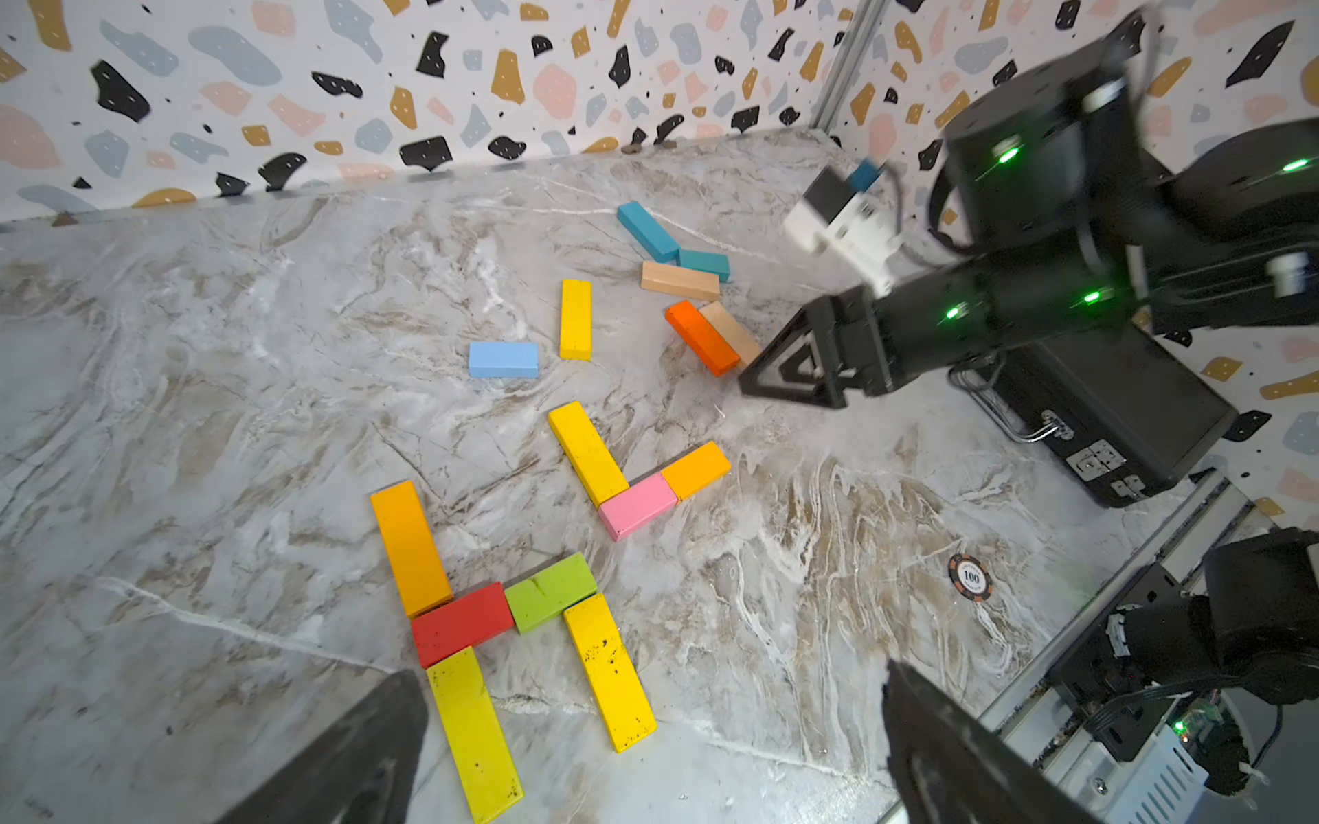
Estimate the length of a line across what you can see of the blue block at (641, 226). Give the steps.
True size ≈ 9.2 cm
Edges: (622, 206), (675, 260)
Apparent size = √((675 - 622)² + (260 - 206)²) = 76 px
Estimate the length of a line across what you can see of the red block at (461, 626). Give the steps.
True size ≈ 3.1 cm
Edges: (450, 601), (471, 646)
Apparent size = √((471 - 450)² + (646 - 601)²) = 50 px
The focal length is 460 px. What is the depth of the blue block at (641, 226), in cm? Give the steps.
Distance = focal length · true size / apparent size = 460 · 9.2 / 76 = 55.7 cm
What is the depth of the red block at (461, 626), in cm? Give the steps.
Distance = focal length · true size / apparent size = 460 · 3.1 / 50 = 28.5 cm
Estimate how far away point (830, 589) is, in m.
0.384
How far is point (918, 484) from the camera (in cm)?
45.4
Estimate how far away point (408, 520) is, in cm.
33.4
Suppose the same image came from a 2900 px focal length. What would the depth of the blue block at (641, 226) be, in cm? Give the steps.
Distance = focal length · true size / apparent size = 2900 · 9.2 / 76 = 351.1 cm
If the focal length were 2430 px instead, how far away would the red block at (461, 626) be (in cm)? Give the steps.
Distance = focal length · true size / apparent size = 2430 · 3.1 / 50 = 150.7 cm
